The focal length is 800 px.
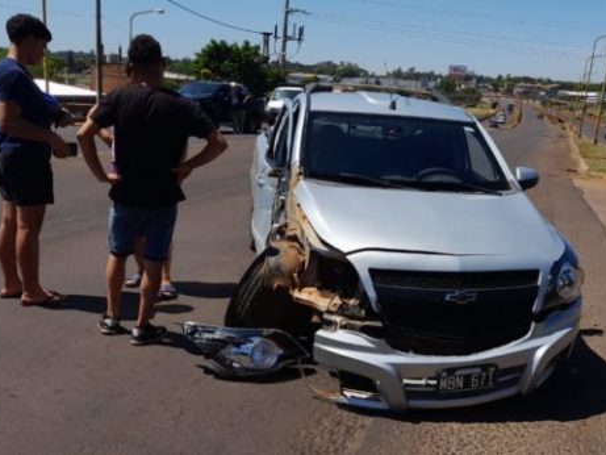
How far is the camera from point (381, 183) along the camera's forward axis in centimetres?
518

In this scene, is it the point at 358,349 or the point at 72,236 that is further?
the point at 72,236

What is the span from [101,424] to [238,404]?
702mm

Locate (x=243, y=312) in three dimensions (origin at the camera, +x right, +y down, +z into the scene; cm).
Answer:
(-34, 49, 465)

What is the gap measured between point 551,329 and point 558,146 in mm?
35744

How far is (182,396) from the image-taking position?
4259 millimetres

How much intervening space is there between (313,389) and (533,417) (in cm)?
118

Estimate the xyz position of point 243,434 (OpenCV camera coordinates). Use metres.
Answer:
(-0.28, 0.99, 3.83)

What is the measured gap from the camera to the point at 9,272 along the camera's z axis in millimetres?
5764

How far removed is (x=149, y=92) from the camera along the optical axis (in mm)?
4660

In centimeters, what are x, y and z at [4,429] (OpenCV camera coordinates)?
(-138, 93, 377)

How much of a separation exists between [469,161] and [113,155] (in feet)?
8.18

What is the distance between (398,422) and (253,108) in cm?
2386

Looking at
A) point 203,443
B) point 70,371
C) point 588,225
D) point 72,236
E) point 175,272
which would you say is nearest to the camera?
point 203,443

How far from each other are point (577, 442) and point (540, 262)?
3.03ft

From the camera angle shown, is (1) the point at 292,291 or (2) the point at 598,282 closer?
(1) the point at 292,291

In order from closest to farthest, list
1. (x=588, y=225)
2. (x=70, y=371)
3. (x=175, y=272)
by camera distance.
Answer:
1. (x=70, y=371)
2. (x=175, y=272)
3. (x=588, y=225)

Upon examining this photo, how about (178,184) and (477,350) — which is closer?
(477,350)

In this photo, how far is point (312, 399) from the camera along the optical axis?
4291mm

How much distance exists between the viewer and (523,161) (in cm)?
2608

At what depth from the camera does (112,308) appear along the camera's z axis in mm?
5096

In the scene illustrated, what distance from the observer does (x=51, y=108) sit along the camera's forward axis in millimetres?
5402

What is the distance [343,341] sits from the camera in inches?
156
